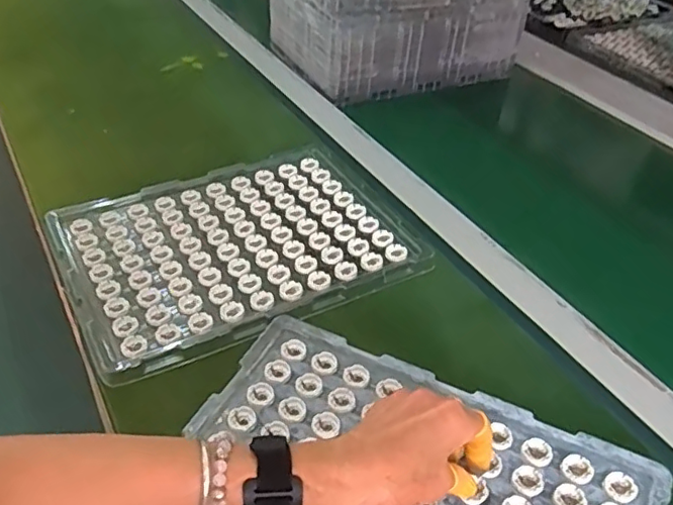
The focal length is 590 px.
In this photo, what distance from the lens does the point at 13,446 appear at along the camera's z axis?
1.072ft

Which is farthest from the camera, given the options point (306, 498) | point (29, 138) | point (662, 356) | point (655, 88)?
point (655, 88)

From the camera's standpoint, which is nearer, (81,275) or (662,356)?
(81,275)

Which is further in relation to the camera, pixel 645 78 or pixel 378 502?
pixel 645 78

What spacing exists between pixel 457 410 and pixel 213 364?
247mm

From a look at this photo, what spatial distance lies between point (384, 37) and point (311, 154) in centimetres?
25.3

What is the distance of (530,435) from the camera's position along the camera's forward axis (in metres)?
0.461

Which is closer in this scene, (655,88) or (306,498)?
(306,498)

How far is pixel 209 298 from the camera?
0.572 metres

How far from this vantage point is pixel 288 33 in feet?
3.317

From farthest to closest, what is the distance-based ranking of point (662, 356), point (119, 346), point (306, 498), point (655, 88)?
1. point (655, 88)
2. point (662, 356)
3. point (119, 346)
4. point (306, 498)

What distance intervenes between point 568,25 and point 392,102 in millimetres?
497

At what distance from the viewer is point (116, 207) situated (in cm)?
67.4

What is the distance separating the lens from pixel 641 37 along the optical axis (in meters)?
1.224

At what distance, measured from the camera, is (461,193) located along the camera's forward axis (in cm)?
94.1

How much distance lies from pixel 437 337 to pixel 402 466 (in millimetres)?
230

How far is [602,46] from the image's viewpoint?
46.29 inches

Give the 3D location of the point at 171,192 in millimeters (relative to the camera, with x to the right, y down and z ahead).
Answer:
(-193, -68, 698)

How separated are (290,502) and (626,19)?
4.227 feet

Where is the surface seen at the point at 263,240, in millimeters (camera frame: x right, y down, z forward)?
(-80, -11, 646)

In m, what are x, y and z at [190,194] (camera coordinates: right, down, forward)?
(-0.171, -0.065, 0.699)

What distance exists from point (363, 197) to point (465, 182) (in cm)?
27.6

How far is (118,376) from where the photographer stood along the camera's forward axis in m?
0.490
